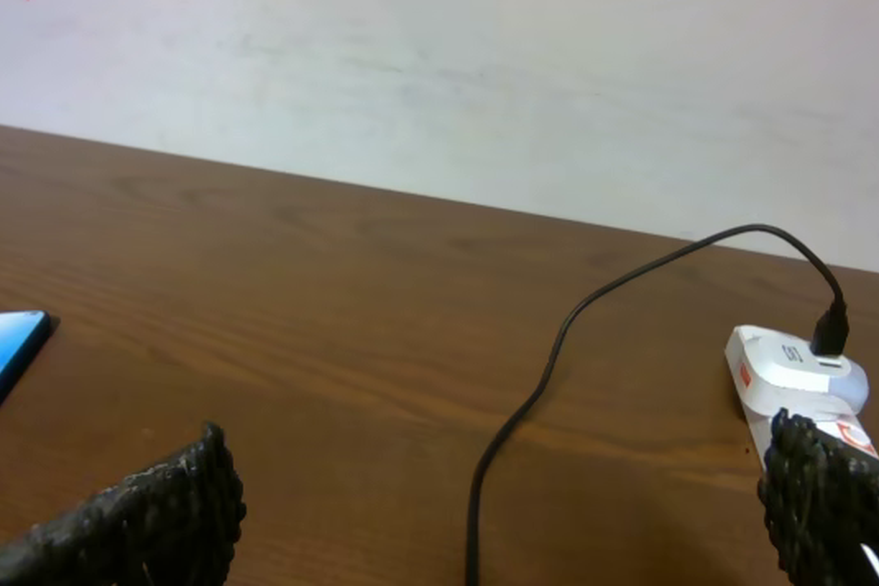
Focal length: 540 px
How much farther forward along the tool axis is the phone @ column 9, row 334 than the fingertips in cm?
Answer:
22.7 cm.
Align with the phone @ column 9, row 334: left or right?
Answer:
Left.
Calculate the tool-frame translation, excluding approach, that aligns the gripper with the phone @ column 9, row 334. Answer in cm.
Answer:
Left: 31.7 cm, down: 10.0 cm.
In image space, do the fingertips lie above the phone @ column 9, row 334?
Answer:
No.
